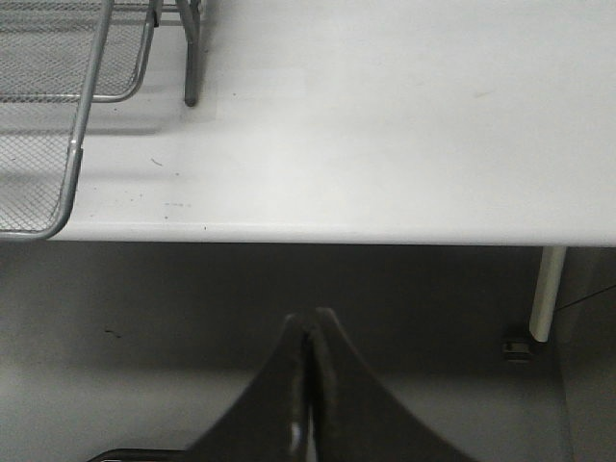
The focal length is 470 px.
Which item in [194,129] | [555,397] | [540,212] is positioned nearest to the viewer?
[540,212]

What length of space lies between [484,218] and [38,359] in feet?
3.486

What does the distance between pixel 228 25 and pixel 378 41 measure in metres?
0.136

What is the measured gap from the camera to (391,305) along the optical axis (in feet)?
3.382

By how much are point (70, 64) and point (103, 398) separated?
830 millimetres

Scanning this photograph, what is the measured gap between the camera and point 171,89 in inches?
16.14

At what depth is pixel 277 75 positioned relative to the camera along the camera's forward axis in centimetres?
41.0

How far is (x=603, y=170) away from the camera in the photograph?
365 millimetres

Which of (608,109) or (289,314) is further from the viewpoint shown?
(289,314)

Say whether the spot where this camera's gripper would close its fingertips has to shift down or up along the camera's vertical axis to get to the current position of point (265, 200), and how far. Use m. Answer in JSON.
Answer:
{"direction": "up", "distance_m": 0.047}

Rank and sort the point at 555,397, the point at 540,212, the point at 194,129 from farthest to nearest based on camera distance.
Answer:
the point at 555,397 → the point at 194,129 → the point at 540,212

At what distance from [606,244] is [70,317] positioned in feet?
3.537

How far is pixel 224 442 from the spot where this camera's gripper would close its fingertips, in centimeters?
5.4

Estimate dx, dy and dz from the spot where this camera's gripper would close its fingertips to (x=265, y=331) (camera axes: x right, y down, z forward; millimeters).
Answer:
(-91, 214, 929)

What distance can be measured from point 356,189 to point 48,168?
0.249 m

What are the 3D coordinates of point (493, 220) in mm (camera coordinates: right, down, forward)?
(140, 1, 354)

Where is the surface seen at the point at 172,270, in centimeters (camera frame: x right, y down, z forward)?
(-30.6, 11.8, 110.0)

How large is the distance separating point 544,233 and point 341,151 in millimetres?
163

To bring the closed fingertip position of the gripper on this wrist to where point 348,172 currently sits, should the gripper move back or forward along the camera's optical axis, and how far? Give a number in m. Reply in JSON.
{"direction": "forward", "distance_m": 0.257}

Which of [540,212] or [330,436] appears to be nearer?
[330,436]

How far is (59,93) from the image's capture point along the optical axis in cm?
36.1

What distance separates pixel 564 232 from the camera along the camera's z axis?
349 millimetres

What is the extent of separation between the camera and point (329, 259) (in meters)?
1.006

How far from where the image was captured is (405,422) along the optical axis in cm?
6.8

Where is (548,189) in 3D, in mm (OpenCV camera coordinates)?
(184, -23, 361)

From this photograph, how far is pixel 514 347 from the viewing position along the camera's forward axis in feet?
3.230
